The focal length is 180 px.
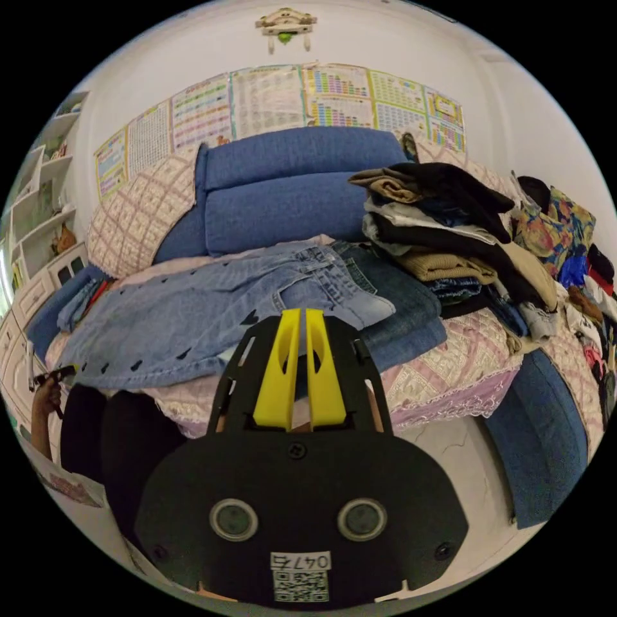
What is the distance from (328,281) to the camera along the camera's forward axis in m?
0.49

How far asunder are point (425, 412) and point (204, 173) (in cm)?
172.7

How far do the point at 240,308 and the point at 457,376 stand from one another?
662 millimetres

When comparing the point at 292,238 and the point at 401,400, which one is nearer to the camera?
the point at 401,400

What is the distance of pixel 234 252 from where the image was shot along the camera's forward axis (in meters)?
1.02

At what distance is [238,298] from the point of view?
54.7 centimetres

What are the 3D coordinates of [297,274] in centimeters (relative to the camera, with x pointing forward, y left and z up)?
(52.1, 4.2, 11.8)

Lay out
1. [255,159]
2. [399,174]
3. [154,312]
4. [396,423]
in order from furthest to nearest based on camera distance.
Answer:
[255,159], [154,312], [396,423], [399,174]

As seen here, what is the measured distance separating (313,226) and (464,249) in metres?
0.78

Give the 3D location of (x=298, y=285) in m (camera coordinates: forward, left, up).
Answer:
(0.496, 0.036, 0.081)

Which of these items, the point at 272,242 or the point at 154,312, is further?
the point at 272,242

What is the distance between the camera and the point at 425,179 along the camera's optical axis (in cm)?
30.2

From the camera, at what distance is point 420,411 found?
440mm

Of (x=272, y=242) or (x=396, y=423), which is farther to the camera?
(x=272, y=242)

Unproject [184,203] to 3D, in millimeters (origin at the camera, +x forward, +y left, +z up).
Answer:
(865, 821, 720)

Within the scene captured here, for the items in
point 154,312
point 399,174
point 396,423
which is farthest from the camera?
point 154,312

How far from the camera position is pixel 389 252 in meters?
0.54

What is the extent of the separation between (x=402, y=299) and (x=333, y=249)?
0.38 meters

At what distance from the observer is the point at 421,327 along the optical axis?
15.72 inches

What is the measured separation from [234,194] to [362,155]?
2.753ft

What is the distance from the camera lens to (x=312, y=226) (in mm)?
953

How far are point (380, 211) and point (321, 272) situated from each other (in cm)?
26.6

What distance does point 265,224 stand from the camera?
932mm
